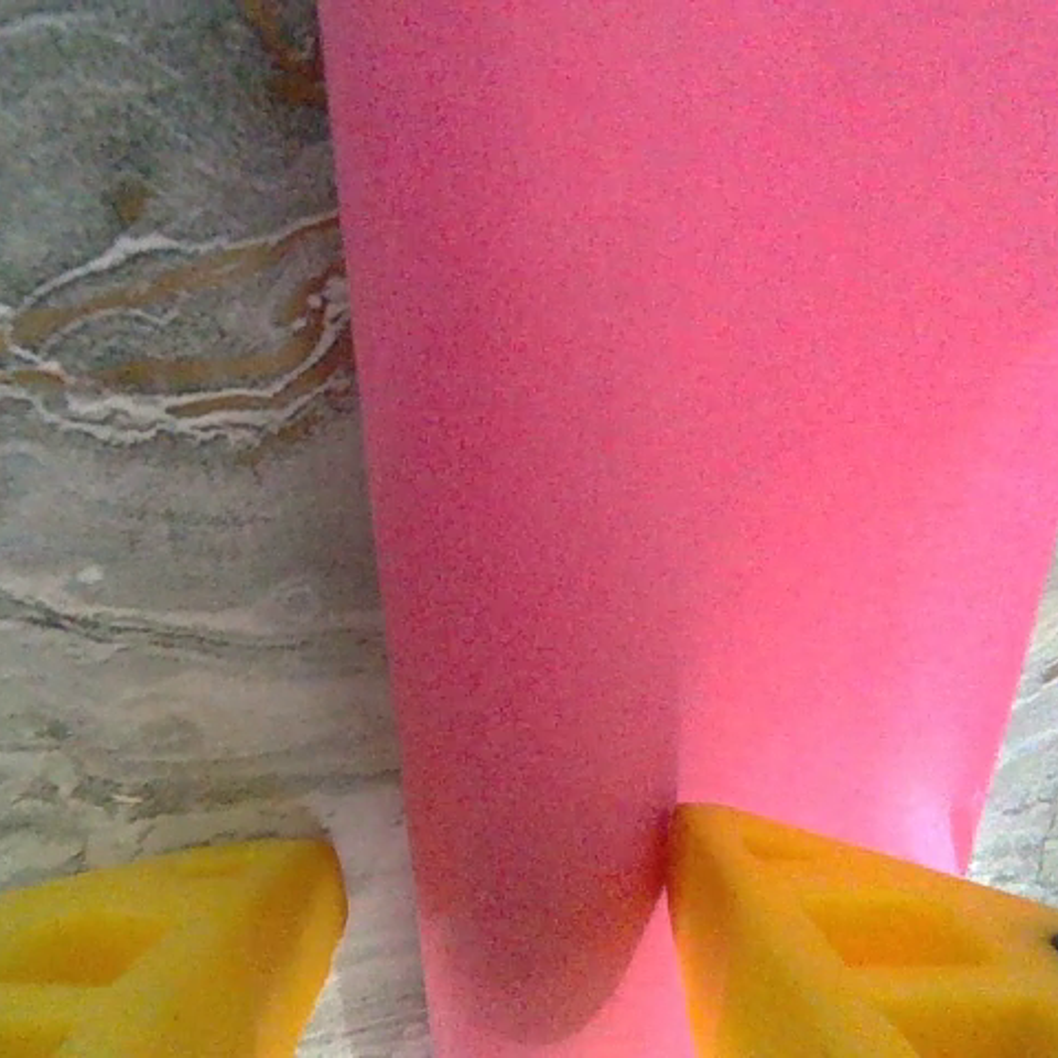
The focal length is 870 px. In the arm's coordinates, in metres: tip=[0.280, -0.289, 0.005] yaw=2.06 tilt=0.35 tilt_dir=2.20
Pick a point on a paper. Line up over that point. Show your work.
Paper: pixel (721, 397)
Where the gripper would land: (479, 855)
Error right in the image ≈ 0.024 m
Error up in the image ≈ 0.049 m
Image right, in the arm's axes = (cos(yaw), sin(yaw)) = (cos(2.06), sin(2.06)) = (-0.470, 0.883)
Image up, in the arm's axes = (-sin(yaw), cos(yaw)) = (-0.883, -0.470)
Move = error right · image right + error up · image up = 0.024 · (-0.470, 0.883) + 0.049 · (-0.883, -0.470) = (-0.055, -0.002) m
Goal = tip + move = (0.280, -0.289) + (-0.055, -0.002) = (0.225, -0.291) m
Length of the move = √((-0.055)² + (-0.002)²) = 0.055 m
Lined up before moving (within 0.02 m)? 0.055 ≥ 0.02, so no
